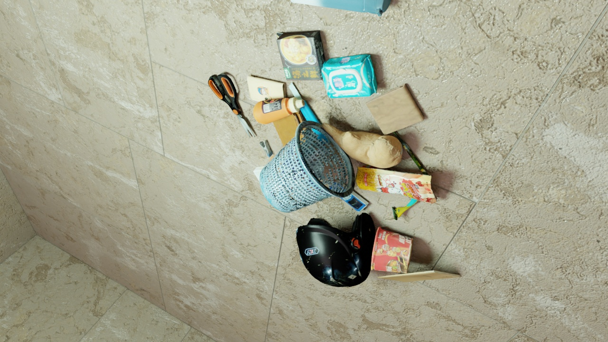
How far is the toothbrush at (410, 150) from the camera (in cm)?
113.2
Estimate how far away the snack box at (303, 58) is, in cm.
109.1
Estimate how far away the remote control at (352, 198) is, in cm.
133.9
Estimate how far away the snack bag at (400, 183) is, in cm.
117.2
